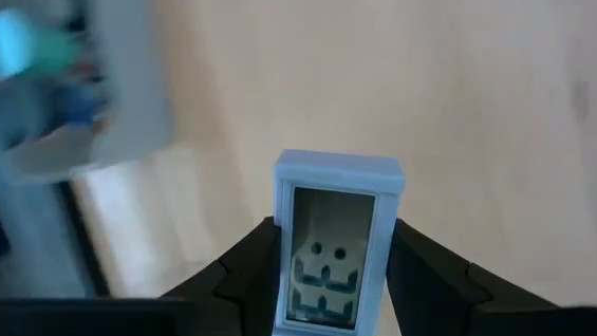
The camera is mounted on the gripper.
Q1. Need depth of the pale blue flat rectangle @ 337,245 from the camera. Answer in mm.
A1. 99

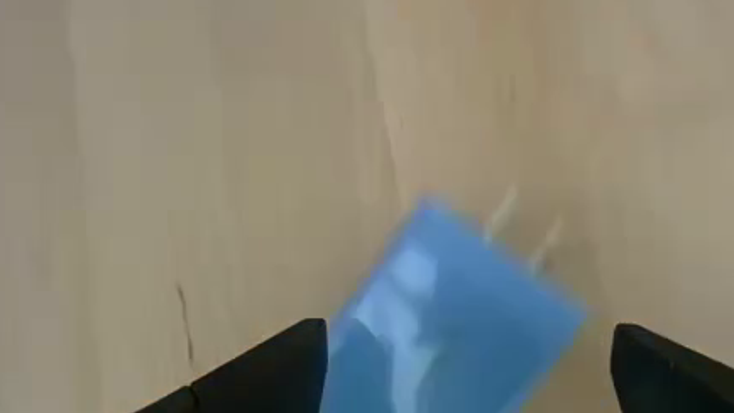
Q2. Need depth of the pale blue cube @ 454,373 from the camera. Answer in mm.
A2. 118

